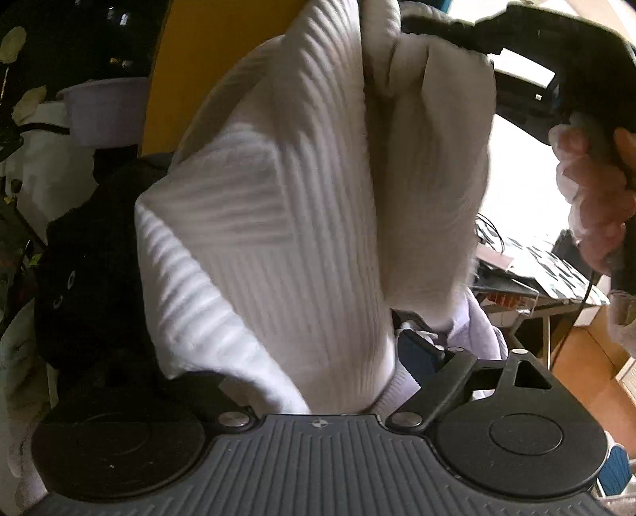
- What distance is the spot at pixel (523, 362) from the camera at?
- 0.082m
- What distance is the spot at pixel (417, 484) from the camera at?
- 0.040m
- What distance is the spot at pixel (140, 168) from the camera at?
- 0.241m
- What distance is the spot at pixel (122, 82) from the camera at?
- 0.468m
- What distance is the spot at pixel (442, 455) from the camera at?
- 0.047m
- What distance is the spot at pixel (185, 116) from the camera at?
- 0.364m
